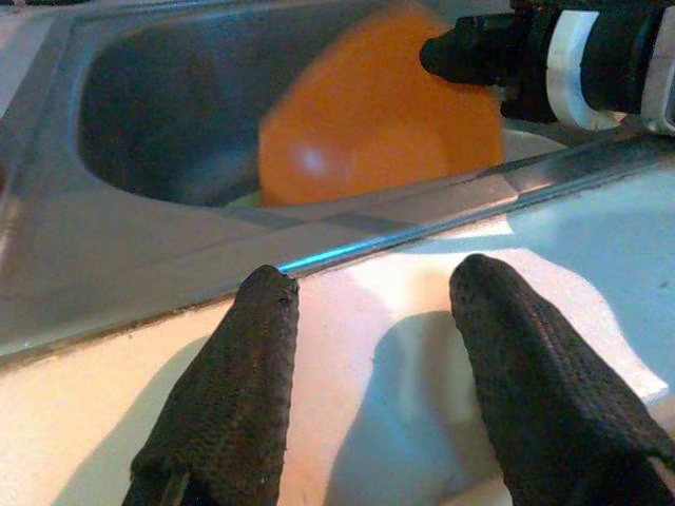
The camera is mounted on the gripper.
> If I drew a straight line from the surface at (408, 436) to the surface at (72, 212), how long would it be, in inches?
5.6 in
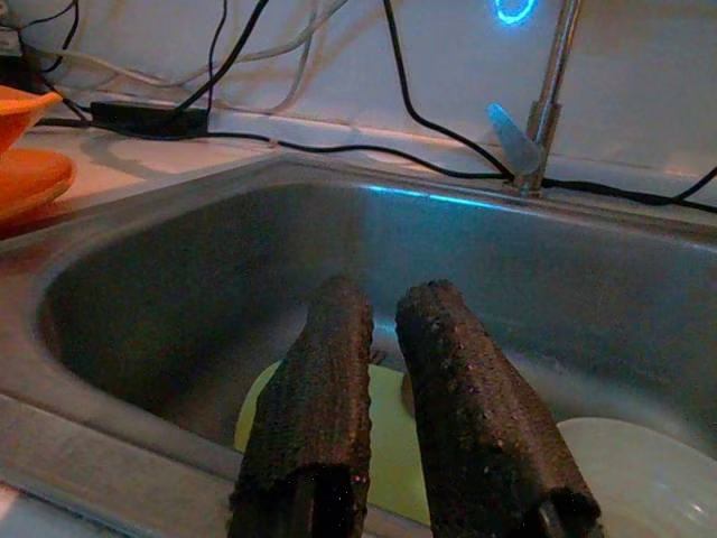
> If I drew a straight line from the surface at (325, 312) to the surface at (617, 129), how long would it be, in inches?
18.8 in
